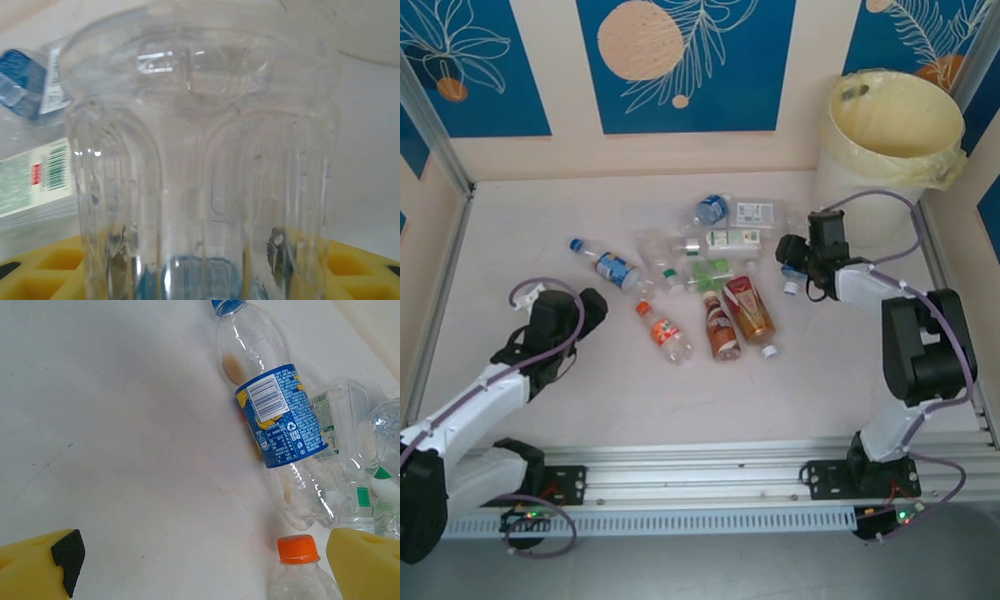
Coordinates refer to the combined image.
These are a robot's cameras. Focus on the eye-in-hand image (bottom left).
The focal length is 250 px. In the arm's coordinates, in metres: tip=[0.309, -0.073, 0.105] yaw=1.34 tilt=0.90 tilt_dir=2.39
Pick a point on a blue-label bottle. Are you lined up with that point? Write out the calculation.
Blue-label bottle: at (278, 415)
Going straight down, the gripper lands at: (133, 534)
Offset right in the image ≈ 0.096 m
Offset up in the image ≈ 0.090 m
Image right, in the arm's axes = (cos(yaw), sin(yaw)) = (cos(1.34), sin(1.34)) = (0.229, 0.973)
Image up, in the arm's axes = (-sin(yaw), cos(yaw)) = (-0.973, 0.229)
Move = offset right × image right + offset up × image up = 0.096 × (0.229, 0.973) + 0.090 × (-0.973, 0.229) = (-0.066, 0.114) m
Target = tip + move = (0.309, -0.073) + (-0.066, 0.114) = (0.243, 0.041) m
Length of the move = √((-0.066)² + 0.114²) = 0.132 m
Lined up (within 0.02 m)? 0.132 ≥ 0.02, so no
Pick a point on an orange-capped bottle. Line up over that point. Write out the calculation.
Orange-capped bottle: at (298, 550)
Going straight down, the gripper lands at: (133, 534)
Offset right in the image ≈ 0.121 m
Offset up in the image ≈ -0.014 m
Image right, in the arm's axes = (cos(yaw), sin(yaw)) = (cos(1.34), sin(1.34)) = (0.229, 0.973)
Image up, in the arm's axes = (-sin(yaw), cos(yaw)) = (-0.973, 0.229)
Move = offset right × image right + offset up × image up = 0.121 × (0.229, 0.973) + (-0.014) × (-0.973, 0.229) = (0.041, 0.115) m
Target = tip + move = (0.309, -0.073) + (0.041, 0.115) = (0.350, 0.042) m
Length of the move = √(0.041² + 0.115²) = 0.122 m
Already lined up (within 0.02 m)? 0.122 ≥ 0.02, so no
